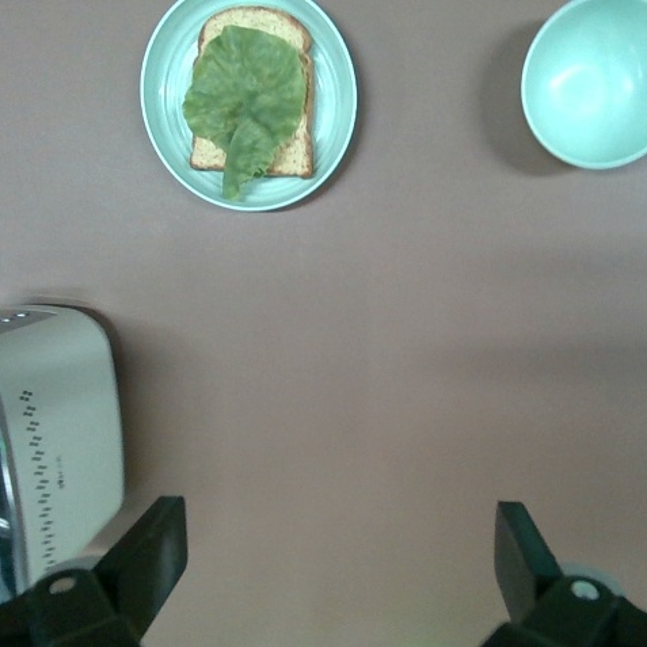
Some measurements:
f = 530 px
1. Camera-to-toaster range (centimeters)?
42.4 centimetres.
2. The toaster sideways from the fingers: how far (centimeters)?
27.2 centimetres left.
